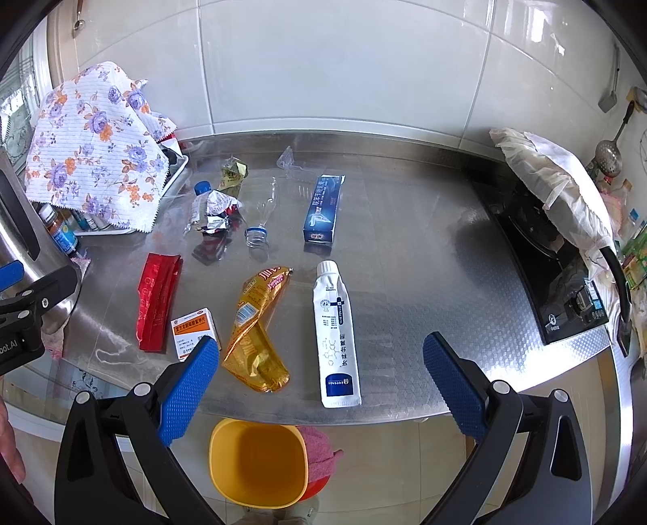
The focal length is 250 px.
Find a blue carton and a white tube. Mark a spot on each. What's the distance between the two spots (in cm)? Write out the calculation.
Blue carton: pixel (324, 208), depth ≈ 35.1 cm
White tube: pixel (336, 335), depth ≈ 25.6 cm
Offset in the image plane ≈ 15.6 cm
Depth offset = 35.1 − 25.6 = 9.5 cm
Distance = √(offset in the image plane² + depth offset²) = √(15.6² + 9.5²) = 18.3 cm
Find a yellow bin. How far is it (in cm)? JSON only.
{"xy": [259, 465], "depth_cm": 50.5}
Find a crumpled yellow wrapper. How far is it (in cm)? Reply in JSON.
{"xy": [259, 331], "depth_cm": 25.5}
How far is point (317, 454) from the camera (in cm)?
55.4
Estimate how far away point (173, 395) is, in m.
0.065
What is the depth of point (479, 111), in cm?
40.3
